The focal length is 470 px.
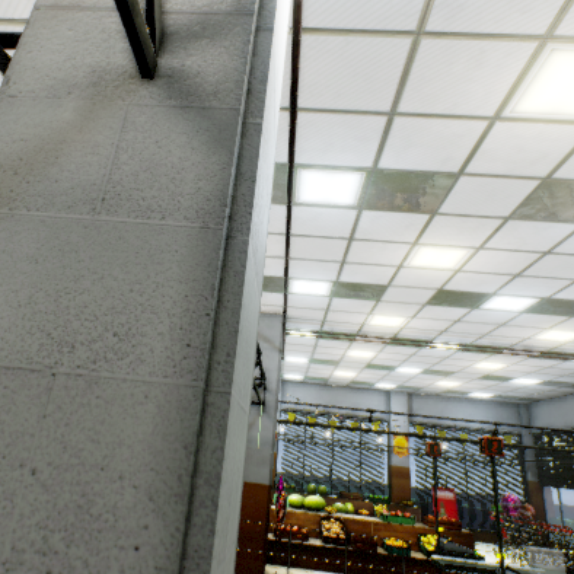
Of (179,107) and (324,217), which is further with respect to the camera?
(324,217)

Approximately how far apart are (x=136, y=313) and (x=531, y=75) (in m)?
3.95

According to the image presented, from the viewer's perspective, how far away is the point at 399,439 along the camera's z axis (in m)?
19.2

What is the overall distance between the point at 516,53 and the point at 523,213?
2.63 metres

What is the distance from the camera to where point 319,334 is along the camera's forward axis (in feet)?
39.7

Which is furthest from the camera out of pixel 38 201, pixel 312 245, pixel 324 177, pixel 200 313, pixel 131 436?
pixel 312 245

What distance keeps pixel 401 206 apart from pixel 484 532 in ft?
56.3

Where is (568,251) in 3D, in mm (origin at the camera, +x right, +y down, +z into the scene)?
(3780, -524, 6595)

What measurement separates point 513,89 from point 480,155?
2.98 ft

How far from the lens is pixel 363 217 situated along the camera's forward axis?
6.07 metres

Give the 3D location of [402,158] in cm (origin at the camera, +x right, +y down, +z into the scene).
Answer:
(118, -135, 480)

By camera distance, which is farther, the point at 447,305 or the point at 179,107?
the point at 447,305

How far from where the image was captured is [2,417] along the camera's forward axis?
0.82m

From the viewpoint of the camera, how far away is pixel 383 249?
6970 millimetres

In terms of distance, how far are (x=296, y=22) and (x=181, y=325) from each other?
2.06 metres

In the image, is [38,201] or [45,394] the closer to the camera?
[45,394]

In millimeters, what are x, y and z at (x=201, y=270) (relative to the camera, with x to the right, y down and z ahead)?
(-172, -37, 917)

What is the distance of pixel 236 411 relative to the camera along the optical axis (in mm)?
1027

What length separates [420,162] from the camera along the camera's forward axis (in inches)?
191

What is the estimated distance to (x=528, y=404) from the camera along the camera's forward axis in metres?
19.8

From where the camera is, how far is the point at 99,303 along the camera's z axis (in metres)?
0.89

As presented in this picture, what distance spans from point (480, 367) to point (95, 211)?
48.3ft

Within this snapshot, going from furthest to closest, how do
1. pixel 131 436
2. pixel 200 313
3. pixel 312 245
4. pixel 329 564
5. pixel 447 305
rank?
pixel 329 564
pixel 447 305
pixel 312 245
pixel 200 313
pixel 131 436
